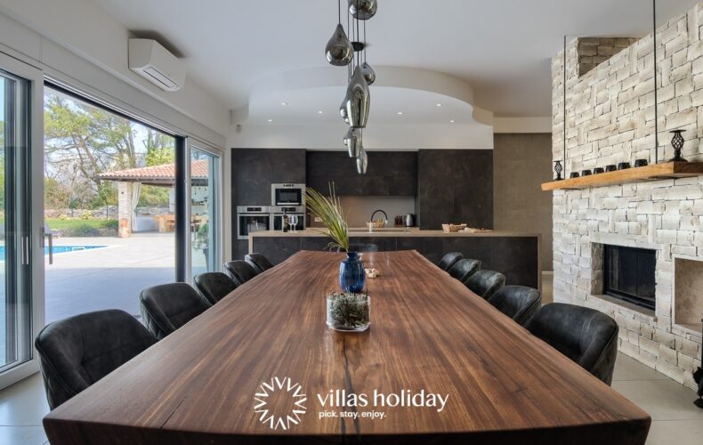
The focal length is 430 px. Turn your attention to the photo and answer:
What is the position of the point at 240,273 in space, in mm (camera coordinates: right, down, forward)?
(-793, 366, 3043)

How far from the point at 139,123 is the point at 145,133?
16 centimetres

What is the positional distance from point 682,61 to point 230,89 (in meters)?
5.01

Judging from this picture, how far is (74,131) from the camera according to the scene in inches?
139

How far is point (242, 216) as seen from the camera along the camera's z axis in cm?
720

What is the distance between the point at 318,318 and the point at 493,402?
0.81 m

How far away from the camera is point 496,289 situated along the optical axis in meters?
2.39

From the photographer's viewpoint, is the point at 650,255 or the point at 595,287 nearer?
the point at 650,255

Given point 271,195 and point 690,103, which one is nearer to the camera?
point 690,103

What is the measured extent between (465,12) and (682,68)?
1.68m

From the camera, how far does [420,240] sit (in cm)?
564

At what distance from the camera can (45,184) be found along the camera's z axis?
3.10 m

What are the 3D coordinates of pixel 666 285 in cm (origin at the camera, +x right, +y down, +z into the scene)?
(226, 45, 305)

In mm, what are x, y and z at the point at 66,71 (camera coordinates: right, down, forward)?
(-2143, -1133, 3195)

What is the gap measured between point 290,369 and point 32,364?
2911 millimetres

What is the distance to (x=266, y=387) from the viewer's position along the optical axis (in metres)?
0.90

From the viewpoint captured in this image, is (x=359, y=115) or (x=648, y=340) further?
(x=648, y=340)

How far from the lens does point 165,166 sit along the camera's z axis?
5250 mm

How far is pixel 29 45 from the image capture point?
282cm

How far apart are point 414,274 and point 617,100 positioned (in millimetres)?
2540

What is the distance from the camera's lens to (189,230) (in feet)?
18.3

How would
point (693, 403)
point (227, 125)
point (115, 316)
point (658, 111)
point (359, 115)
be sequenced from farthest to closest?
1. point (227, 125)
2. point (658, 111)
3. point (693, 403)
4. point (359, 115)
5. point (115, 316)

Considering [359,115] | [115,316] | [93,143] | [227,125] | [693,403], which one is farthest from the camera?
[227,125]
